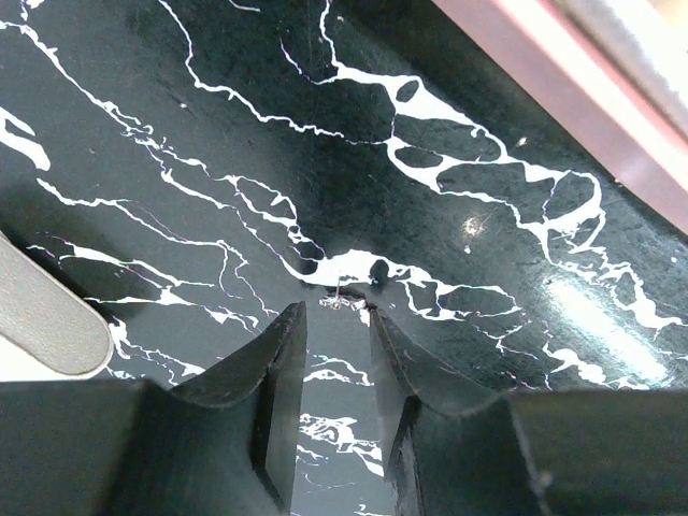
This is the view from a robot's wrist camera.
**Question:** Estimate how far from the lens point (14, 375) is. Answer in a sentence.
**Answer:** The distance from the camera to point (14, 375) is 0.143m.

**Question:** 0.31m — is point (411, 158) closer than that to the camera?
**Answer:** Yes.

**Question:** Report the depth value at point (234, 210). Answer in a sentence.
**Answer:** Looking through the camera, point (234, 210) is about 0.142m away.

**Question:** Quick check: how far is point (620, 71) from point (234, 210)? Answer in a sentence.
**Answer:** The distance from point (620, 71) to point (234, 210) is 0.120m.

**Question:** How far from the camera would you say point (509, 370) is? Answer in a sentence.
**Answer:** The depth of point (509, 370) is 0.176m.

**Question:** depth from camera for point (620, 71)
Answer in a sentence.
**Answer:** Point (620, 71) is at a depth of 0.111m.

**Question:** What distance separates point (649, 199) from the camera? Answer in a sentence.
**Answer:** The z-distance from the camera to point (649, 199) is 0.131m.

